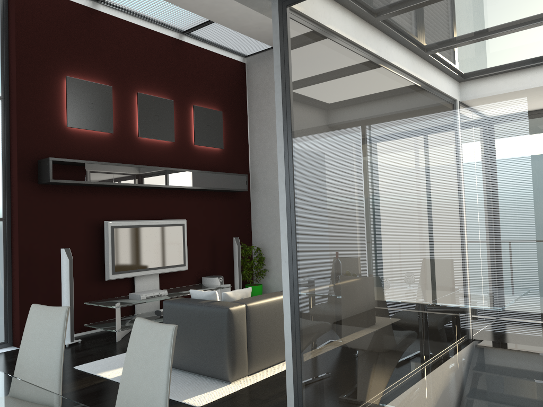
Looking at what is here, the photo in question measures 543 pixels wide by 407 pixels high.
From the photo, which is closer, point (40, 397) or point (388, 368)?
point (40, 397)

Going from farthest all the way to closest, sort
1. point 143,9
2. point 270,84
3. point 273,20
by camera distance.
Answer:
point 270,84 > point 143,9 > point 273,20

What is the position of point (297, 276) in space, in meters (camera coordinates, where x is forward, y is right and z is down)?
(2.69, 0.15, 0.42)

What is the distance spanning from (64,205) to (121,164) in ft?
2.99

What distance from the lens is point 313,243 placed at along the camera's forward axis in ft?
8.60

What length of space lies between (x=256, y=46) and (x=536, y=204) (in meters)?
7.38

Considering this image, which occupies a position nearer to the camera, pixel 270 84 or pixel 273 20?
pixel 273 20

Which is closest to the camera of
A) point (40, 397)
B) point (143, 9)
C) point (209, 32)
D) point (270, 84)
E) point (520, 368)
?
point (40, 397)

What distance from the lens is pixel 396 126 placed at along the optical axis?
2.32 m

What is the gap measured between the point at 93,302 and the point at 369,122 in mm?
5005

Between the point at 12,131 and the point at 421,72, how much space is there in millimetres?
5281

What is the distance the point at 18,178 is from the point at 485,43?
214 inches

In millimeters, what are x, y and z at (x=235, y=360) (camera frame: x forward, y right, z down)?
(4064, -314, 1359)

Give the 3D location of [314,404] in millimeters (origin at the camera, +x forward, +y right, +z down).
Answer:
(2608, 237, 1113)

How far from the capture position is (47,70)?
19.9 ft

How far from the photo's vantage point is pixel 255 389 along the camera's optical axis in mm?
3898

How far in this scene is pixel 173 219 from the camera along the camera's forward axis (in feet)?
24.7

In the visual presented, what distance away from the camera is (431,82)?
2210 millimetres

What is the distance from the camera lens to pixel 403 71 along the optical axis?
230 centimetres

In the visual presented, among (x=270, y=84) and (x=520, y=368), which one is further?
(x=270, y=84)

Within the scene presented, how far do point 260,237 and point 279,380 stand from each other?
482 centimetres

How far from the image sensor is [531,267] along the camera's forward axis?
194 centimetres

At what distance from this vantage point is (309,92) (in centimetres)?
265
